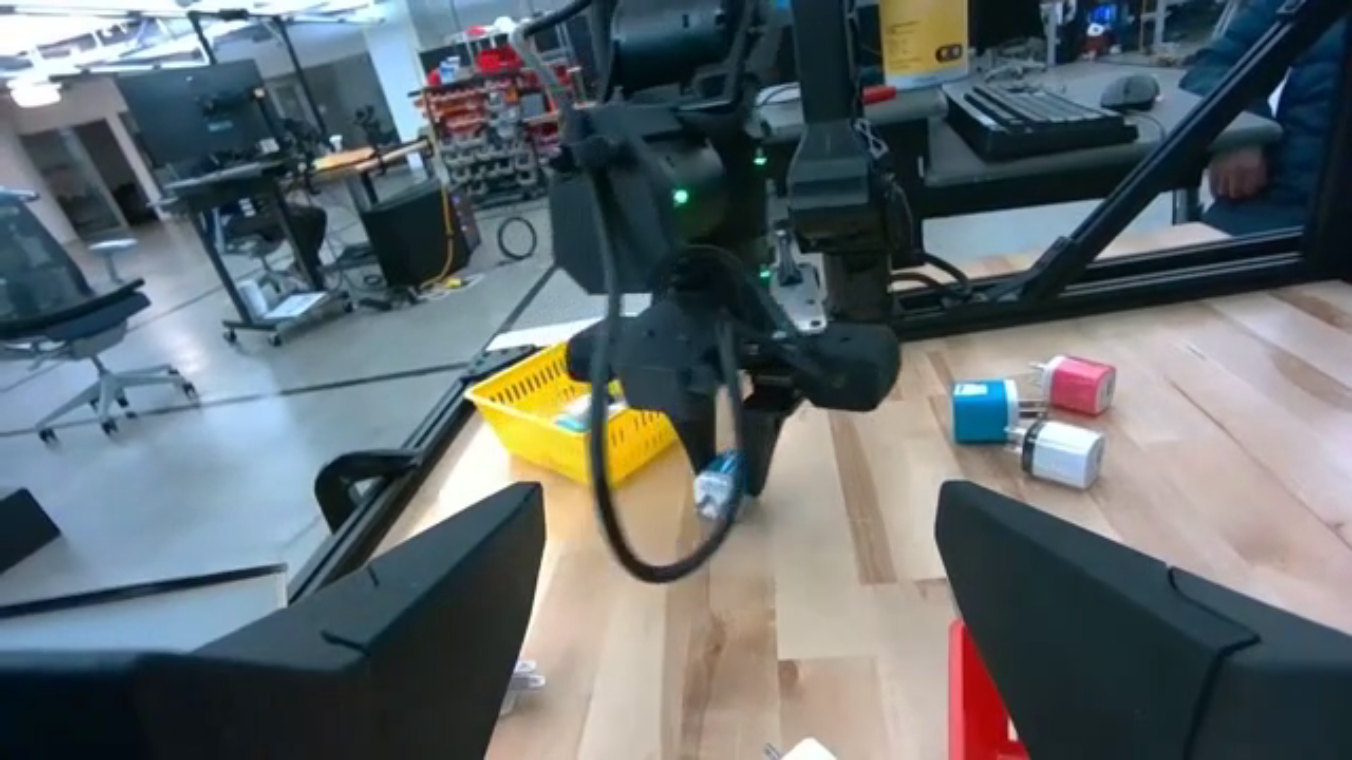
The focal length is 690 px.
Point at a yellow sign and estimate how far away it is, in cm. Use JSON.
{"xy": [926, 34], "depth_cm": 84.8}
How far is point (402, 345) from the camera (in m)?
3.578
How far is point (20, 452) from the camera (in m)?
3.302
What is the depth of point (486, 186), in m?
5.222
